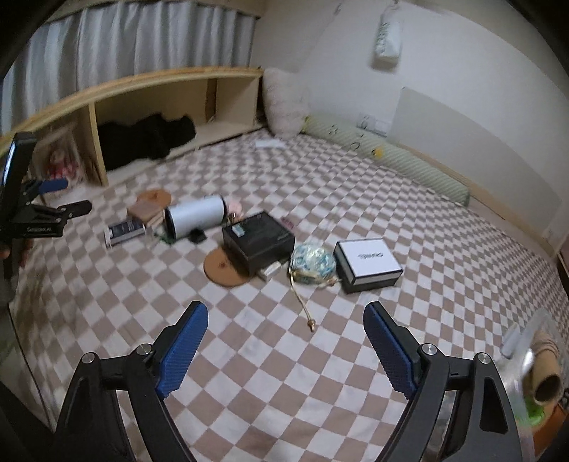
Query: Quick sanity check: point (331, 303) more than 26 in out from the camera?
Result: no
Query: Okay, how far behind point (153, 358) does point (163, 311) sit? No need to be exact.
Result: 9 in
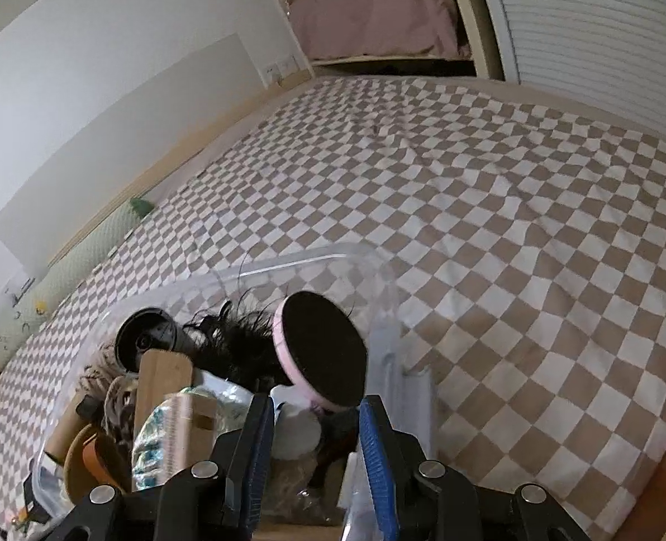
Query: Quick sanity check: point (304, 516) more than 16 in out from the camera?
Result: no
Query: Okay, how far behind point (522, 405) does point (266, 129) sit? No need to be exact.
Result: 32 in
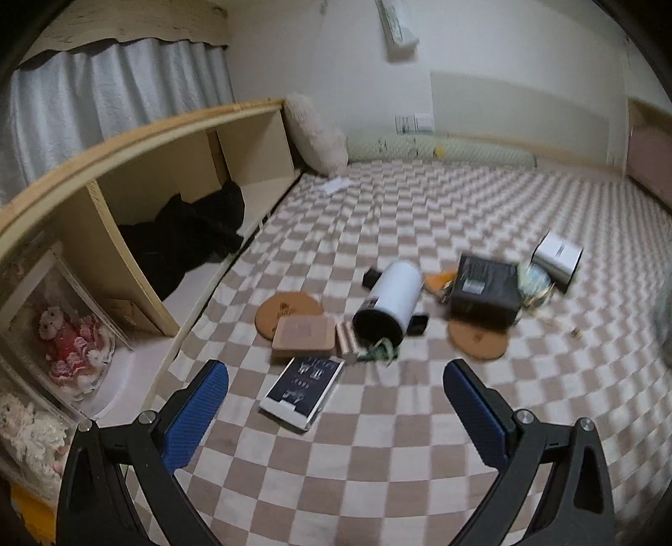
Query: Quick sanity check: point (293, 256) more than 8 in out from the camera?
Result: yes
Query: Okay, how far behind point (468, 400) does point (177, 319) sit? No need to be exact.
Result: 10 in
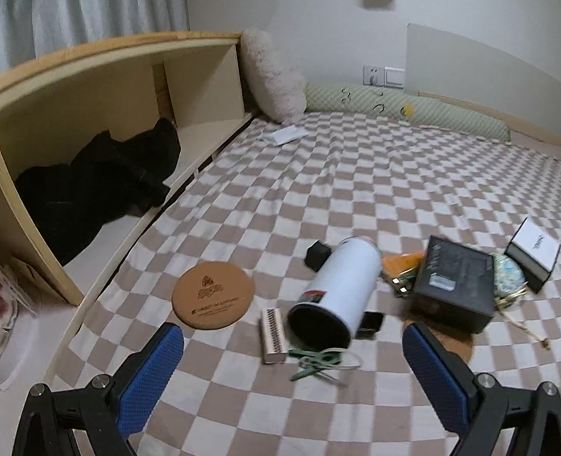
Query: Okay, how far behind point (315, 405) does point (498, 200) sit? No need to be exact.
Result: 10 in
